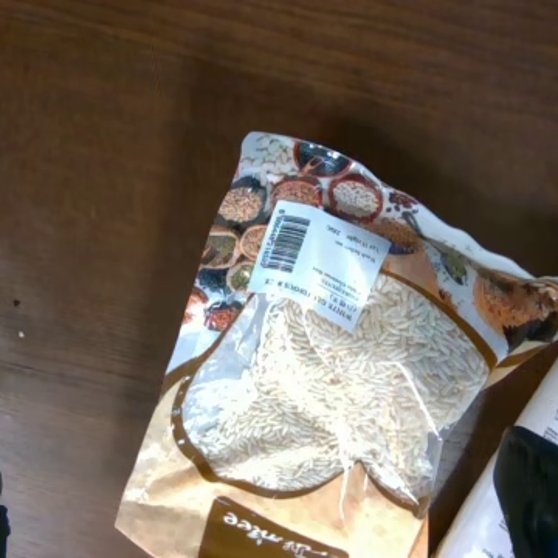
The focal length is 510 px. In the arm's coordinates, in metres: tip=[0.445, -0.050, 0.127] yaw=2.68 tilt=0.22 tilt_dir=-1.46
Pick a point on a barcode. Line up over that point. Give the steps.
Barcode: at (282, 250)
Spot straight below the gripper: (284, 286)
Gap right in the image ≈ -0.001 m
Gap up in the image ≈ 0.015 m
Image right, in the arm's axes = (cos(yaw), sin(yaw)) = (cos(2.68), sin(2.68)) = (-0.895, 0.445)
Image up, in the arm's axes = (-sin(yaw), cos(yaw)) = (-0.445, -0.895)
Move = gap right × image right + gap up × image up = -0.001 × (-0.895, 0.445) + 0.015 × (-0.445, -0.895) = (-0.006, -0.014) m
New position = tip + move = (0.445, -0.050) + (-0.006, -0.014) = (0.439, -0.064) m
Distance to move = √((-0.006)² + (-0.014)²) = 0.015 m
Lined up already (within 0.02 m)? 0.015 < 0.02, so yes
